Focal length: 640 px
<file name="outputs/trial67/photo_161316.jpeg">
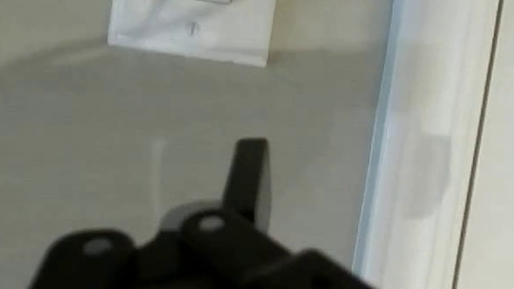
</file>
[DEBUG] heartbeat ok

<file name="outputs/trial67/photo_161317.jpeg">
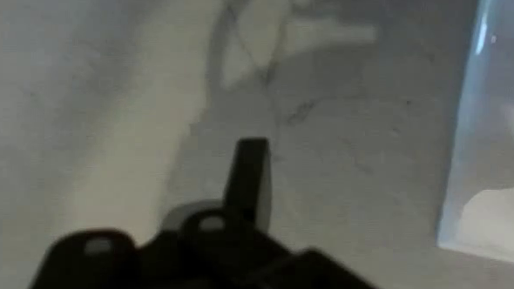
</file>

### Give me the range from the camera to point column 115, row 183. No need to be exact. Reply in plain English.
In camera coordinates, point column 115, row 183 has a depth of 20 cm.

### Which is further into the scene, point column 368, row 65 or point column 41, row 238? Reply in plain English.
Of the pair point column 368, row 65 and point column 41, row 238, the one farther out is point column 41, row 238.

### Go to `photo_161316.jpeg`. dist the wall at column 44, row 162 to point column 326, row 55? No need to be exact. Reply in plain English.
The wall at column 44, row 162 and point column 326, row 55 sit about 15 cm from each other.

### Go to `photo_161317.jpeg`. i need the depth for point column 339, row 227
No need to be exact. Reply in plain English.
The z-distance from the camera to point column 339, row 227 is 19 cm.

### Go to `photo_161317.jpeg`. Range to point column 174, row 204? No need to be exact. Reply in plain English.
The camera sees point column 174, row 204 at a depth of 20 cm.

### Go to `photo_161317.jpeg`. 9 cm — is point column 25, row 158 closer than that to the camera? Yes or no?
No.

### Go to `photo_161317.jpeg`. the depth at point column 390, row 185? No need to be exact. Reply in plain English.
Point column 390, row 185 appears at a camera distance of 18 cm.

